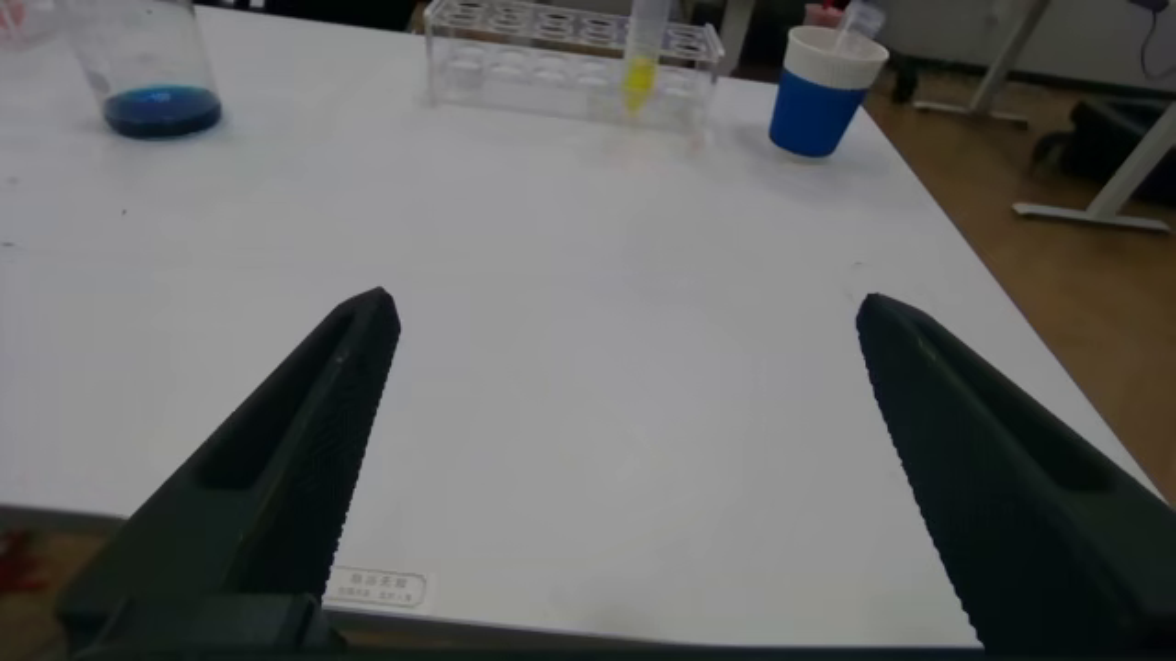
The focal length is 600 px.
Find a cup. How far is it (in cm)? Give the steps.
Location: (835, 61)
Endpoints: (780, 84), (861, 101)
Size in pixels = √((861 − 780)² + (101 − 84)²) = 83 px
Physical size ≈ 6.4 cm
Distance = focal length × physical size ÷ size in pixels = 600 × 6.4 ÷ 83 = 46.3 cm
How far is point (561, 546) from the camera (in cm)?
23.8
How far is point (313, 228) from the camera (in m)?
0.366
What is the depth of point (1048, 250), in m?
1.925
